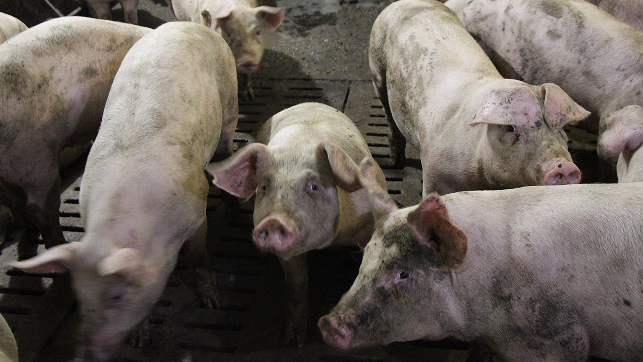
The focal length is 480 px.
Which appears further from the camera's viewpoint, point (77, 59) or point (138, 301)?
point (77, 59)

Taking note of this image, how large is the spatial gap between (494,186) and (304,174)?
0.98 m

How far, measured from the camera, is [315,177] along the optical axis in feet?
7.27

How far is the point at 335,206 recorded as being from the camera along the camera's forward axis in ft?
7.49

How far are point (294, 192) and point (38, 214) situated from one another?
169 cm

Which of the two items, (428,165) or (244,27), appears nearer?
(428,165)

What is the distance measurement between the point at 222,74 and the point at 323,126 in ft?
2.49

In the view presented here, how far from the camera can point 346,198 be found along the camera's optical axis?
2457 millimetres

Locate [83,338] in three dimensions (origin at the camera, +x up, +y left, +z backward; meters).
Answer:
(-0.67, 1.01, -2.02)

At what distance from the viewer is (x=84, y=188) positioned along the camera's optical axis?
2240mm

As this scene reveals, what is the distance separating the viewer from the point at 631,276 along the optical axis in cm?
165

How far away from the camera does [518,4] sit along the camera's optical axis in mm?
3441

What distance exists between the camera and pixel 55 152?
2.81m

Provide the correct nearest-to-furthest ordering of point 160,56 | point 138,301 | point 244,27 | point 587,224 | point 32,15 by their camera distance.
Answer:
point 587,224
point 138,301
point 160,56
point 244,27
point 32,15

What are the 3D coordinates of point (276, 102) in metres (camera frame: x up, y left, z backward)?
(0.73, 0.42, -4.40)

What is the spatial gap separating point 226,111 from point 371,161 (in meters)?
1.21

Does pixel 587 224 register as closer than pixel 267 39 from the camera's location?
Yes

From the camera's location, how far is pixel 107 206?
6.77 feet

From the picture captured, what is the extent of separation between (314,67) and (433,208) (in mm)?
3584

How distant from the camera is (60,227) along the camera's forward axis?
3.06m

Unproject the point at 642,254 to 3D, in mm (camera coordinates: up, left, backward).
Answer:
(-253, -1110, -1649)

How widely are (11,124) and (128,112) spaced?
2.53 feet

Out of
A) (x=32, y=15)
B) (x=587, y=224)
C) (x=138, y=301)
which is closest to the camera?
(x=587, y=224)
